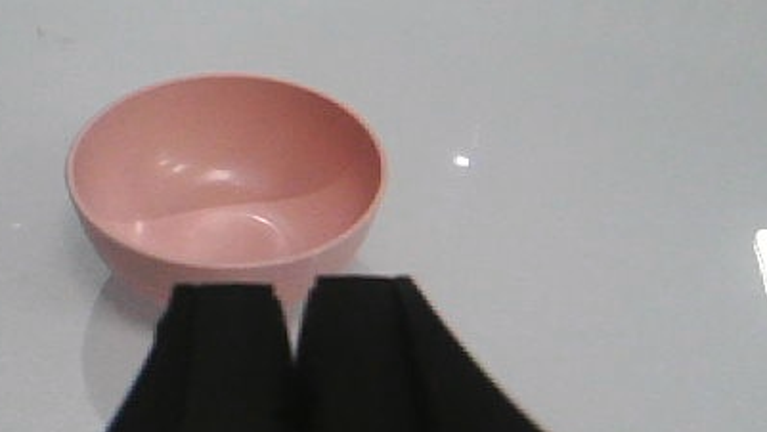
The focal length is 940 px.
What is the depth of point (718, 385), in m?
0.382
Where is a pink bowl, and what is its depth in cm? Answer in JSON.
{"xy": [211, 178], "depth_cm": 45.0}
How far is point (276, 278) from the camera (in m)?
0.354
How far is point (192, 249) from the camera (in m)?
0.424
